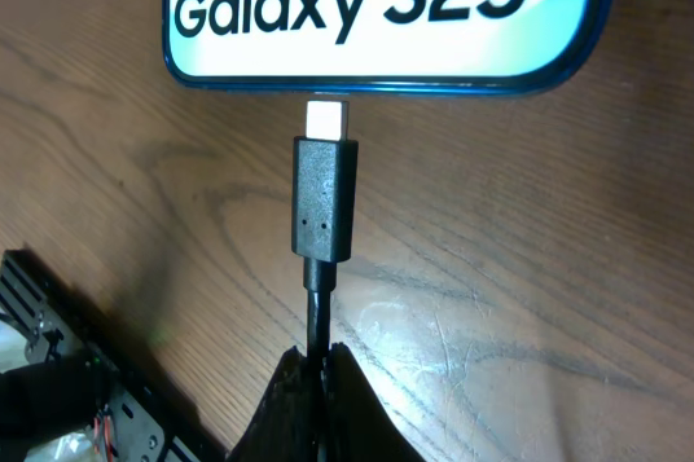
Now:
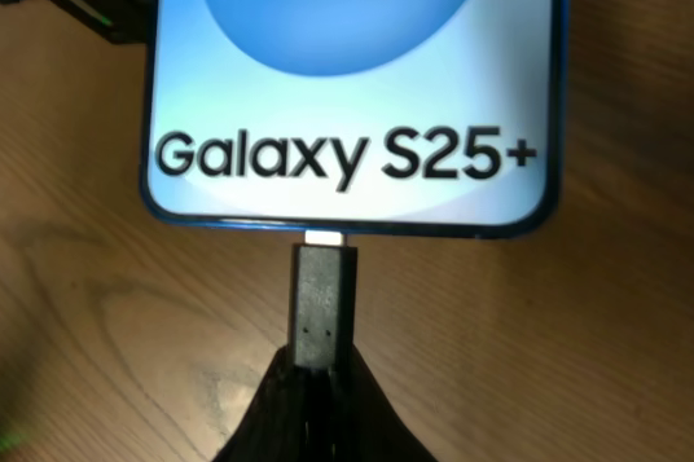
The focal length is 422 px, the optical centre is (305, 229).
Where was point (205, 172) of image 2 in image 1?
moved
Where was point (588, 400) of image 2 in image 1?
out of view
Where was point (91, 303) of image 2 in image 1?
[211, 211]
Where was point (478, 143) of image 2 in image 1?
moved
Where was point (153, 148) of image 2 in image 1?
moved
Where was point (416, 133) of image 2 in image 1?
out of view
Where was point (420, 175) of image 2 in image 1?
moved
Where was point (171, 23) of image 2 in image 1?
moved
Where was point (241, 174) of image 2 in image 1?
moved
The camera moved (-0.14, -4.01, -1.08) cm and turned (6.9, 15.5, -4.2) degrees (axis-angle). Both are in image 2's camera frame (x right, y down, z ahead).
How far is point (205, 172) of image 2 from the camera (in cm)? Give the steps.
Match in image 1: it moved, so can't triangulate
Depth ≈ 7.6 cm
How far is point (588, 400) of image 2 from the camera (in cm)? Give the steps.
Match in image 1: out of view, so can't triangulate
Depth ≈ 22.7 cm
